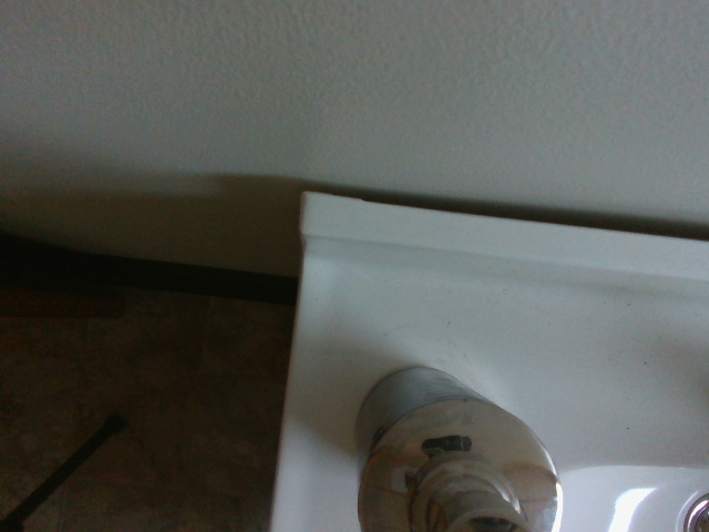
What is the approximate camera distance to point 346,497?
34.8cm

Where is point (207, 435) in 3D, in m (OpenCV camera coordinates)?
(-0.267, 0.316, 1.215)

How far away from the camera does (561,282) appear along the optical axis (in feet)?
1.147

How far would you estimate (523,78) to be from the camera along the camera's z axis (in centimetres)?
19.3

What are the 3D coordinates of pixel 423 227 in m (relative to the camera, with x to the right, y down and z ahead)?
(0.031, -0.015, 0.306)

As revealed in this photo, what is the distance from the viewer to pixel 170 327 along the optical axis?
48.27 inches

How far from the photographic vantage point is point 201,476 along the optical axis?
1.211 m

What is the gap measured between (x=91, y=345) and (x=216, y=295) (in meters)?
0.243

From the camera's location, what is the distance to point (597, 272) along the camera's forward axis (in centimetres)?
32.3

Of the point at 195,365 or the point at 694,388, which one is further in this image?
the point at 195,365

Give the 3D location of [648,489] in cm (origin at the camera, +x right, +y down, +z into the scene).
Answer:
(15.4, 12.1, 35.6)

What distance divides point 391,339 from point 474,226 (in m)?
0.082

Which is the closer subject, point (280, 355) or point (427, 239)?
point (427, 239)

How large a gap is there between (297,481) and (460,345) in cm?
10.9

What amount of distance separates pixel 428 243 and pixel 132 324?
1026mm

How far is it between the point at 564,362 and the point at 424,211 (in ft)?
0.396

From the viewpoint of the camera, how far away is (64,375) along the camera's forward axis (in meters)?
1.221

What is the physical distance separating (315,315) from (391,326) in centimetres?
4.1

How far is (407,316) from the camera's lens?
355 millimetres

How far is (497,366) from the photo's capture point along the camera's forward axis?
0.354 metres

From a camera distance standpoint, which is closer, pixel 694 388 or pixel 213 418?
pixel 694 388
